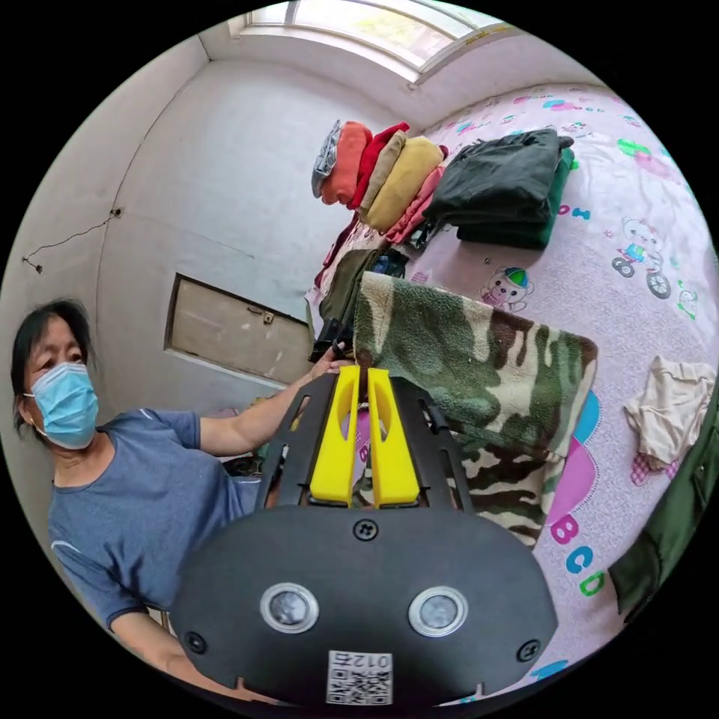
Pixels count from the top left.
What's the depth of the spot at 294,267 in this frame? 206 cm
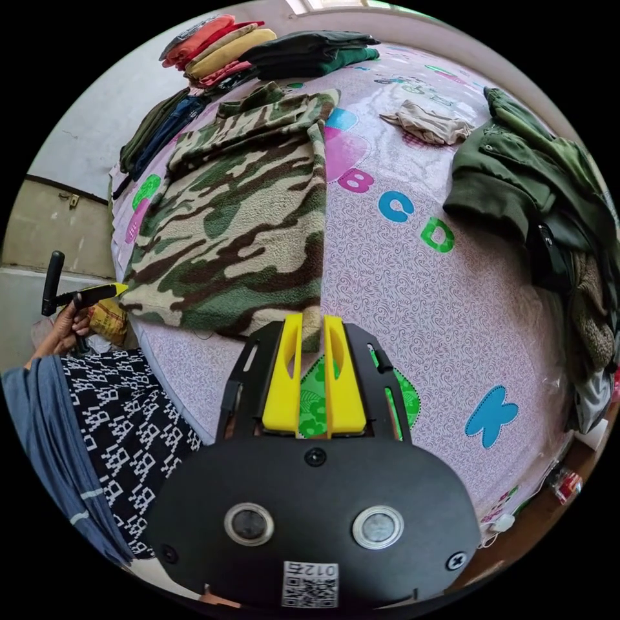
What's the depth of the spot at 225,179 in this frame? 26 cm
